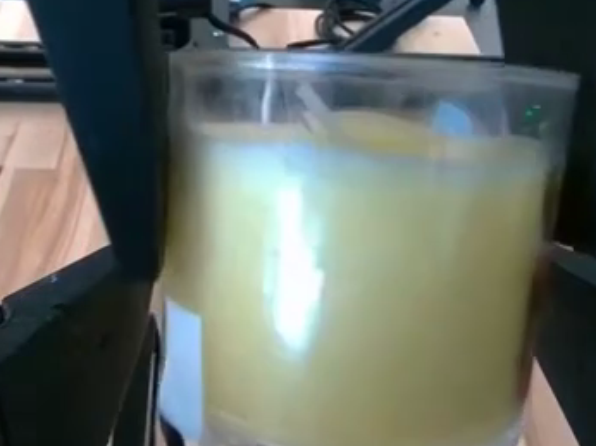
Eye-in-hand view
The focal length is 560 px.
how far is the hand from the yellow candle at the finger tips
Tell me briefly. Answer: Looks like 0.052m.
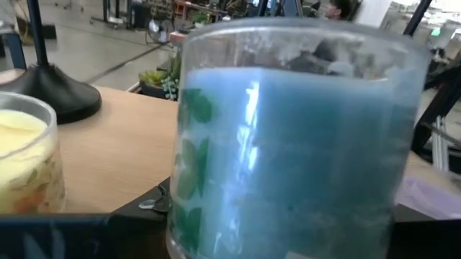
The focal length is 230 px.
how far is the hand from the yellow candle at the finger tips
Tell me briefly. Answer: Looks like 0.101m.
